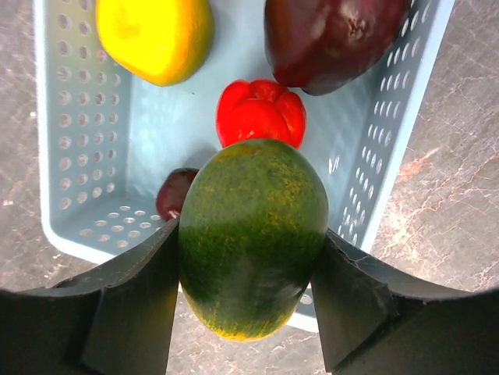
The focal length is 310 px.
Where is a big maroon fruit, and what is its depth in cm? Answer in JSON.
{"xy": [331, 39], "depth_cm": 15.4}
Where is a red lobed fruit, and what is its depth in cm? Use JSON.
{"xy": [261, 113], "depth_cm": 18.2}
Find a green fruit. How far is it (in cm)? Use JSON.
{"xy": [251, 195], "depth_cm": 9.9}
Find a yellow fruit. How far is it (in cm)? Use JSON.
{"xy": [156, 35], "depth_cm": 18.3}
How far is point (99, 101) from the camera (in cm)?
22.8
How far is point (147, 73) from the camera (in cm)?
19.8
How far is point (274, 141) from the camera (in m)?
0.114
